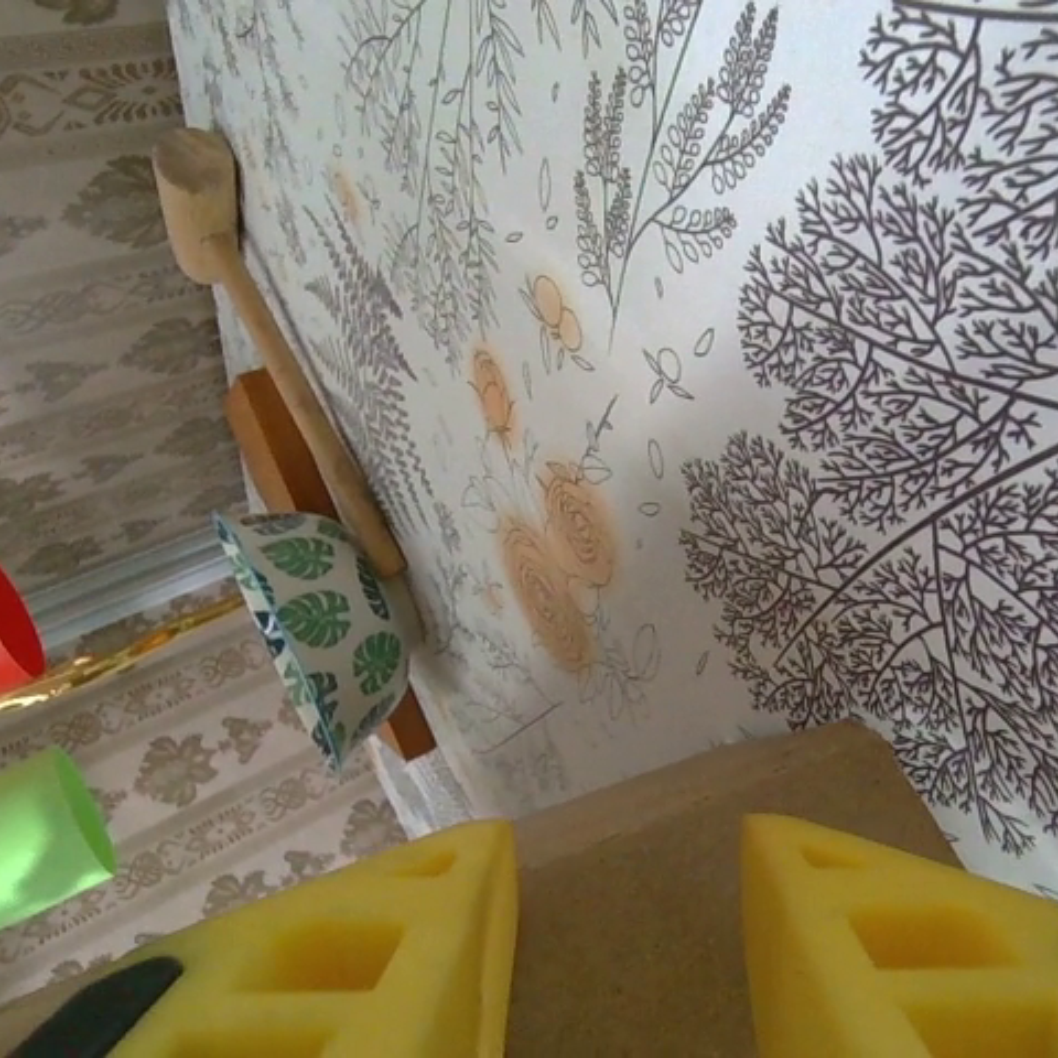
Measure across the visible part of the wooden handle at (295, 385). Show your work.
Physical span ≈ 15.3 cm
Edge pixels: (219, 238), (394, 576)
Span in the image = √((394 − 219)² + (576 − 238)²) = 381 px
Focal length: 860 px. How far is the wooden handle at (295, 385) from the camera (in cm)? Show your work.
Distance = focal length × physical span ÷ span in the image = 860 × 15.3 ÷ 381 = 34.5 cm
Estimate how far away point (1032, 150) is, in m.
0.08
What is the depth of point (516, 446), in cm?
20.2
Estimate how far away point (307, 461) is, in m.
0.42
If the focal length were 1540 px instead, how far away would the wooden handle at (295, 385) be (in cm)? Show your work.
Distance = focal length × physical span ÷ span in the image = 1540 × 15.3 ÷ 381 = 61.8 cm
